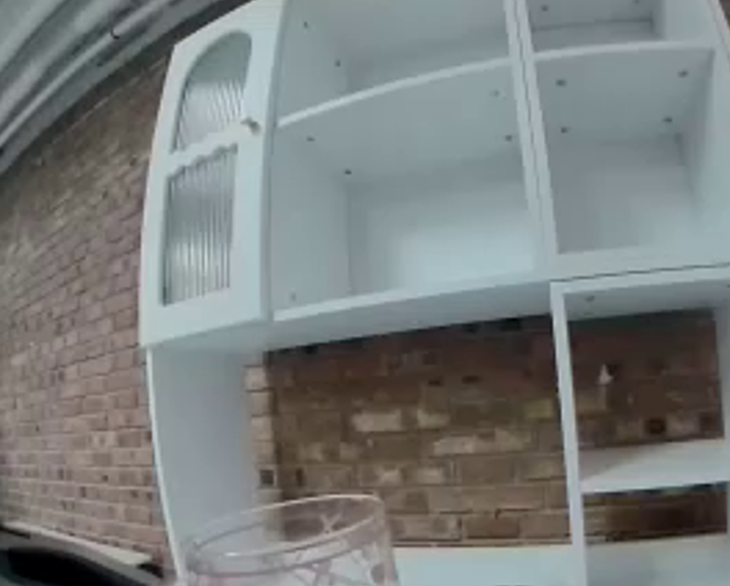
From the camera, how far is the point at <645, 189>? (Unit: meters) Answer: The point at <645, 189> sits about 0.650 meters away.
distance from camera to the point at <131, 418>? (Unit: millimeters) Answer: Its depth is about 1309 millimeters.
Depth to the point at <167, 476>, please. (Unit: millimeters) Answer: That's 752 millimeters.
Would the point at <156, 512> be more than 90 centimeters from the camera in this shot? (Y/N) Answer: Y.
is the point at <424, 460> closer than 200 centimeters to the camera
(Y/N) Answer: Y.
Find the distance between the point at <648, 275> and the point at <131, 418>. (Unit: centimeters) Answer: Around 146.0 centimeters.
